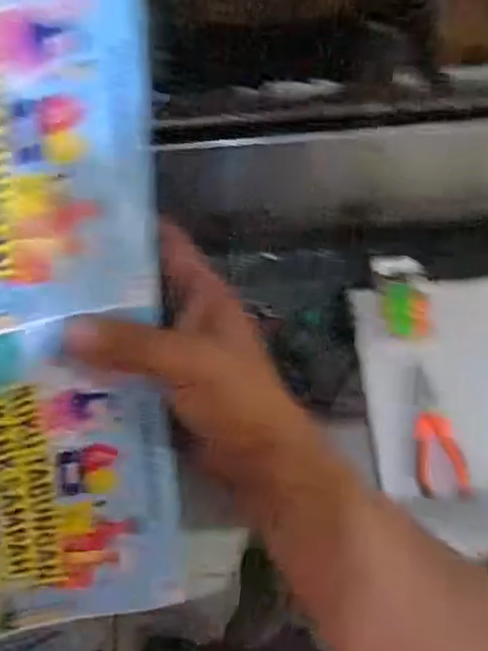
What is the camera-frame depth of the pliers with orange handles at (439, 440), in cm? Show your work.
Opposite edges: (420, 365), (443, 498)
Real size parallel to the image plane ≈ 15.4 cm
Apparent size = √((443 − 420)² + (498 − 365)²) = 135 px
Focal length ≈ 650 px
Distance = focal length × real size / apparent size = 650 × 15.4 / 135 = 74.1 cm
